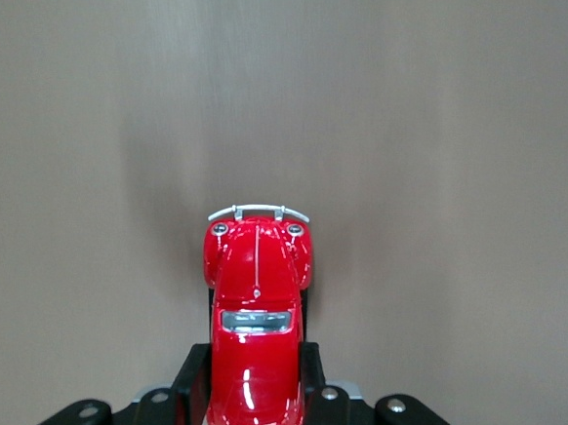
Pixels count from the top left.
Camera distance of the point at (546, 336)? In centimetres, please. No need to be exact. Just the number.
19
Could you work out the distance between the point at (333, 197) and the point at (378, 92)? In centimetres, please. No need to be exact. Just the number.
5
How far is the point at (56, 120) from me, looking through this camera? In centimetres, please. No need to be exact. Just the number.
16
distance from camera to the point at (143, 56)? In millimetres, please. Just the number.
163
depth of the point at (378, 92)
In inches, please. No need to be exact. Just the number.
7
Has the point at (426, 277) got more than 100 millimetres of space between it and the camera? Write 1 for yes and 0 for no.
1
